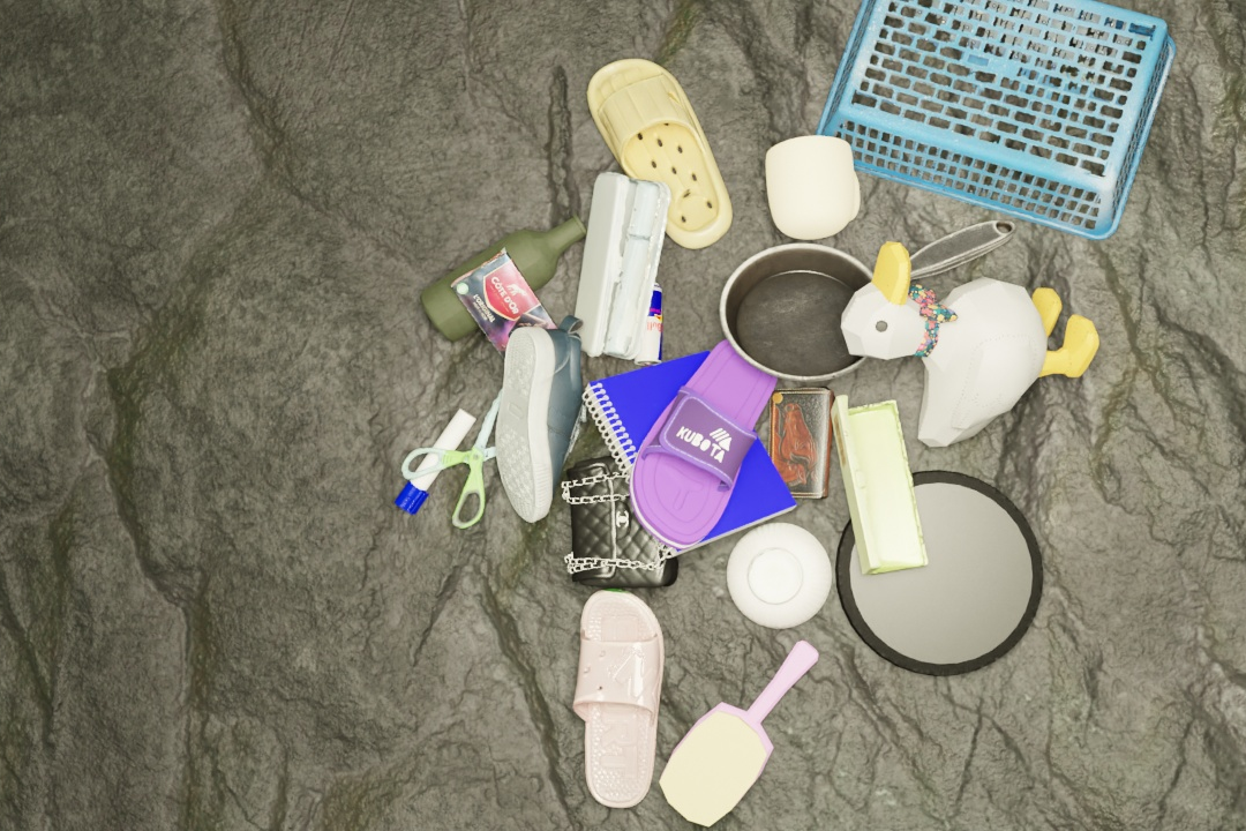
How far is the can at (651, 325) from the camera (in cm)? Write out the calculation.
Opposite edges: (660, 285), (639, 365)
Actual size parallel to the image plane: about 9.7 cm
Apparent size = sqrt((660 - 639)^2 + (365 - 285)^2) = 83 px
Focal length: about 1060 px
Distance from the camera = focal length * actual size / apparent size = 1060 * 9.7 / 83 = 123.9 cm
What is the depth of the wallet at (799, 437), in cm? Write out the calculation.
Opposite edges: (802, 388), (798, 499)
Actual size parallel to the image plane: about 12.6 cm
Apparent size = sqrt((802 - 798)^2 + (499 - 388)^2) = 111 px
Distance from the camera = focal length * actual size / apparent size = 1060 * 12.6 / 111 = 120.3 cm
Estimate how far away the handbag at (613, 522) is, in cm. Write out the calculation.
Opposite edges: (609, 457), (609, 588)
Actual size parallel to the image plane: about 14.4 cm
Apparent size = 588 - 457 = 131 px
Distance from the camera = focal length * actual size / apparent size = 1060 * 14.4 / 131 = 116.5 cm
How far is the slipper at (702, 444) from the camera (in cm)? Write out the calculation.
Opposite edges: (742, 358), (653, 537)
Actual size parallel to the image plane: about 21.0 cm
Apparent size = sqrt((742 - 653)^2 + (537 - 358)^2) = 200 px
Distance from the camera = focal length * actual size / apparent size = 1060 * 21.0 / 200 = 111.3 cm
